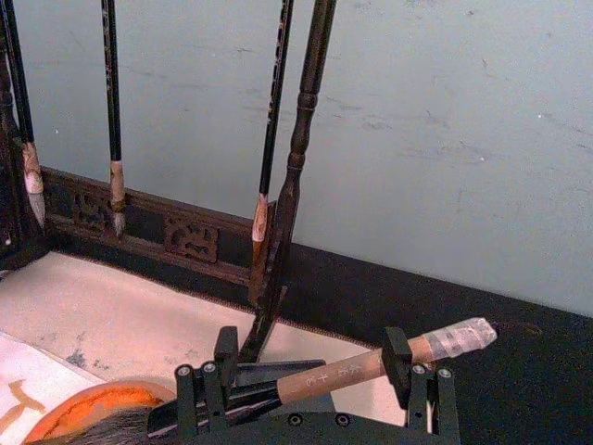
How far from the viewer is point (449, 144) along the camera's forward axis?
0.390 meters

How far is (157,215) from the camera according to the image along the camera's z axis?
312 millimetres

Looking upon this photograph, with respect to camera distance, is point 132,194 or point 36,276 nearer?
point 132,194

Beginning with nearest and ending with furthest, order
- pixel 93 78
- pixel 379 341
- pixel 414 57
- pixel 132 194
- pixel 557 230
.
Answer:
pixel 132 194
pixel 379 341
pixel 414 57
pixel 557 230
pixel 93 78

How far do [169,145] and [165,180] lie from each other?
0.168ft

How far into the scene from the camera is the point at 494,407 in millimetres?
290

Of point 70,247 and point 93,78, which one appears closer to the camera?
point 70,247

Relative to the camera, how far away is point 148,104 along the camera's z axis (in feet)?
1.511

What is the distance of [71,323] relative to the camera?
303 mm

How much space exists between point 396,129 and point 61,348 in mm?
372

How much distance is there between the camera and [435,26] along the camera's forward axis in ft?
1.145

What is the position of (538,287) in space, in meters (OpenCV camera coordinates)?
(0.291, 0.078, 0.431)

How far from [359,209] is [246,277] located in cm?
19.8

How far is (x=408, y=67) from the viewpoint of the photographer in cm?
37.0

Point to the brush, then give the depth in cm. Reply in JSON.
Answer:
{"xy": [343, 371], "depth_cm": 17.1}

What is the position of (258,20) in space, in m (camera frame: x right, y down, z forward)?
(-0.038, -0.216, 0.387)

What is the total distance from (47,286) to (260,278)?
21.3 centimetres

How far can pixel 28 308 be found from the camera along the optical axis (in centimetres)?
31.1
